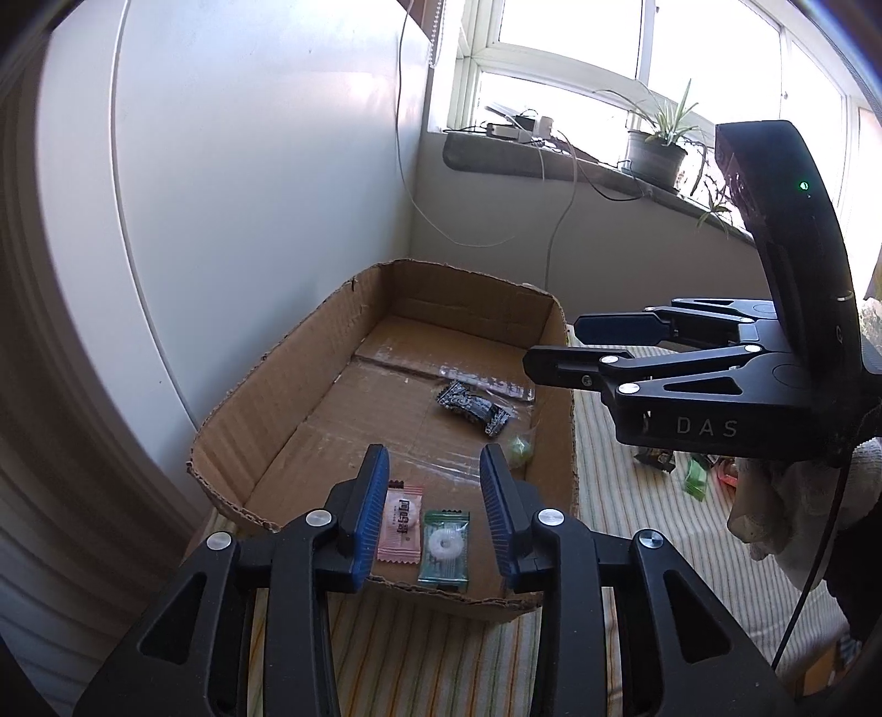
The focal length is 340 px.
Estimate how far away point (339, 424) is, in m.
0.224
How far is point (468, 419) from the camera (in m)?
0.239
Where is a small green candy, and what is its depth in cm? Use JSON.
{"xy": [521, 447], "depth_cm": 20.8}
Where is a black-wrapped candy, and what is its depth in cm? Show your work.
Location: (474, 411)
Endpoints: (445, 389), (503, 427)
Size in the image = √((503 − 445)² + (427 − 389)²) = 69 px
Physical size ≈ 5.2 cm
Depth = focal length × physical size ÷ size in the image = 340 × 5.2 ÷ 69 = 25.6 cm
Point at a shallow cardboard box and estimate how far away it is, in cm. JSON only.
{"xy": [276, 386], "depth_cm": 18.9}
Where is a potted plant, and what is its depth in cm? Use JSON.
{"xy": [656, 149], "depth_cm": 48.7}
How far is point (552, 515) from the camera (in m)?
0.076
